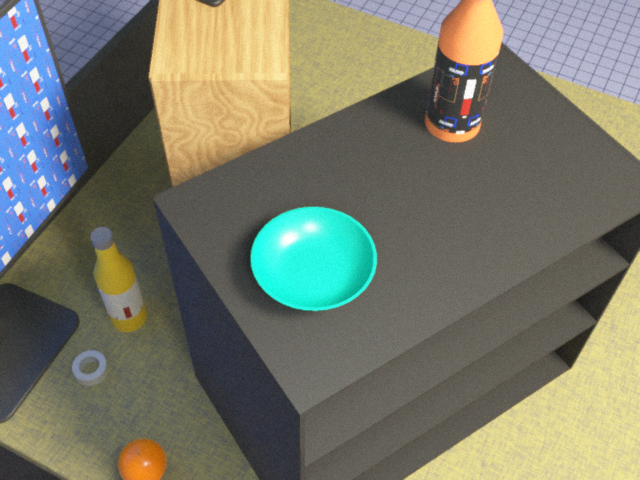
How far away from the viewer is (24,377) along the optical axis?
4.225 feet

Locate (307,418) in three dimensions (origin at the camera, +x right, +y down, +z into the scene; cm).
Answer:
(-1.4, 20.6, 94.0)

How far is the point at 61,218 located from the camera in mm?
1487

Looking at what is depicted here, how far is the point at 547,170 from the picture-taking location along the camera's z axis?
0.972 m

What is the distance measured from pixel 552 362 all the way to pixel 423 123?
525 mm

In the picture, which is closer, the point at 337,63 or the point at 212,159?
the point at 212,159

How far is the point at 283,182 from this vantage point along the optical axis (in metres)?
0.954

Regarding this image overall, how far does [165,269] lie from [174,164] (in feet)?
1.221

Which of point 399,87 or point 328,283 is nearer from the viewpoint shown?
point 328,283

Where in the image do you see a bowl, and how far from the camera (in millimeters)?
(313, 258), 886 millimeters

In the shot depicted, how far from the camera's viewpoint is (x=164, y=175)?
1.551 meters

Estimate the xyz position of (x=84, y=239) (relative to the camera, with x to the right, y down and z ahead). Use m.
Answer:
(-0.423, -0.001, 1.460)

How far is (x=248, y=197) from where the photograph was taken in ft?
3.085

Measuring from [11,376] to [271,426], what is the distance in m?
0.559

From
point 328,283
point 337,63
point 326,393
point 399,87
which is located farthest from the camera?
point 337,63

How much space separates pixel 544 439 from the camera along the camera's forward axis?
125.1 centimetres

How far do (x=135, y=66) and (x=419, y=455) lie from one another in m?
0.878

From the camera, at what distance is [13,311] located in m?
1.358
